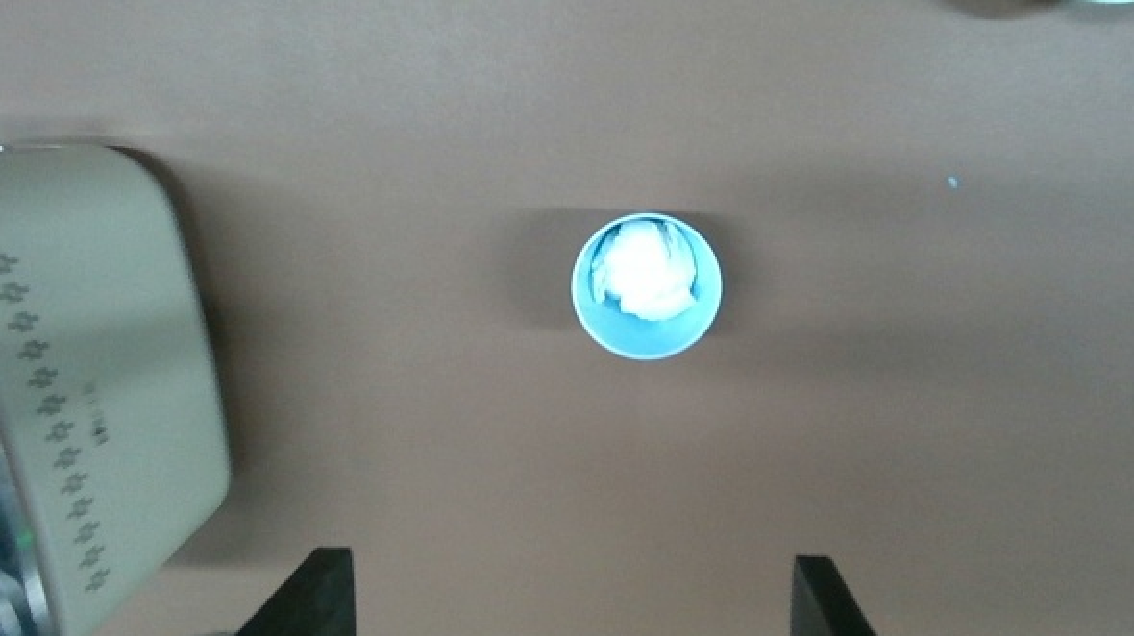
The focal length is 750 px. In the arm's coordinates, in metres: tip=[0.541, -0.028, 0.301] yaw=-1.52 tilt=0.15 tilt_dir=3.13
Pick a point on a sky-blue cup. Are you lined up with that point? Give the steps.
Sky-blue cup: pixel (635, 339)
Spot straight below the gripper: (606, 316)
Offset right in the image ≈ 0.015 m
Offset up in the image ≈ -0.012 m
Image right, in the arm's axes = (cos(yaw), sin(yaw)) = (cos(-1.52), sin(-1.52)) = (0.051, -0.999)
Image up, in the arm's axes = (-sin(yaw), cos(yaw)) = (0.999, 0.051)
Move = offset right × image right + offset up × image up = 0.015 × (0.051, -0.999) + (-0.012) × (0.999, 0.051) = (-0.011, -0.016) m
Goal = tip + move = (0.541, -0.028) + (-0.011, -0.016) = (0.530, -0.044) m
Length of the move = √((-0.011)² + (-0.016)²) = 0.019 m
Lined up (within 0.02 m)? 0.019 < 0.02, so yes
